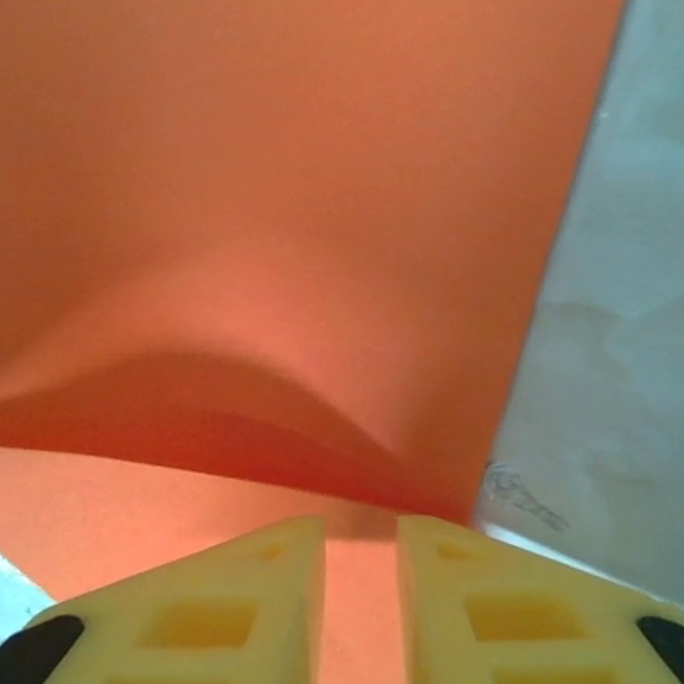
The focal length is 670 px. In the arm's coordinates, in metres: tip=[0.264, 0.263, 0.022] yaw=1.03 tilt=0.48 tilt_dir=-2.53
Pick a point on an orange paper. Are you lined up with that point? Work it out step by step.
Orange paper: pixel (217, 154)
Where the gripper would land: (397, 500)
Offset right in the picture: about -0.027 m
Offset up in the picture: about 0.053 m
Picture right, in the arm's axes = (cos(yaw), sin(yaw)) = (cos(1.03), sin(1.03)) = (0.515, 0.857)
Picture up, in the arm's axes = (-sin(yaw), cos(yaw)) = (-0.857, 0.515)
Move = offset right * picture right + offset up * picture up = -0.027 * (0.515, 0.857) + 0.053 * (-0.857, 0.515) = (-0.059, 0.004) m
New position = tip + move = (0.264, 0.263) + (-0.059, 0.004) = (0.205, 0.267) m
Length of the move = sqrt((-0.059)^2 + 0.004^2) = 0.059 m
Lined up (within 0.02 m)? 0.059 >= 0.02, so no
